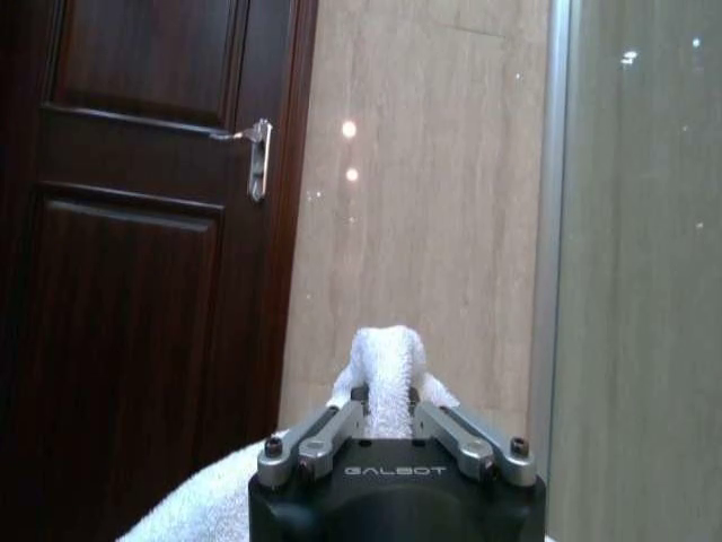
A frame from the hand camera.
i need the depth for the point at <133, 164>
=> Its depth is about 859 millimeters.
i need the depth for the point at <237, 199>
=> Its depth is about 861 millimeters.
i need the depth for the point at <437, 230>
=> Its depth is about 775 millimeters.
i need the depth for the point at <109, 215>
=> Its depth is about 851 millimeters.
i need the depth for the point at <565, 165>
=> Its depth is about 748 millimeters.
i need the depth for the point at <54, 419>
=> Its depth is about 823 millimeters.
